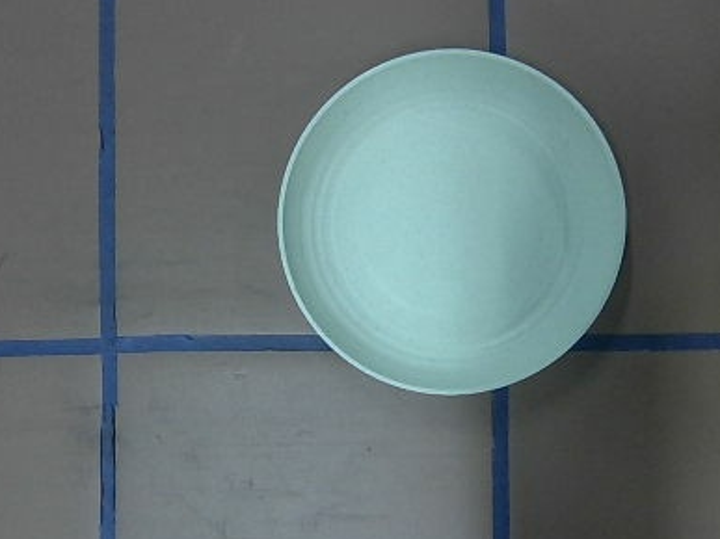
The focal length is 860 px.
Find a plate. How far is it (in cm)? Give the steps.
Pixel: (454, 199)
Edges: (278, 221), (624, 221)
Apparent size = 624 - 278 = 346 px
Real size ≈ 20.0 cm
Distance = focal length × real size / apparent size = 860 × 20.0 / 346 = 49.7 cm
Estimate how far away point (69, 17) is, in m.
0.547
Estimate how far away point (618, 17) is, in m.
0.517
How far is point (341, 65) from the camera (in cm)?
53.1
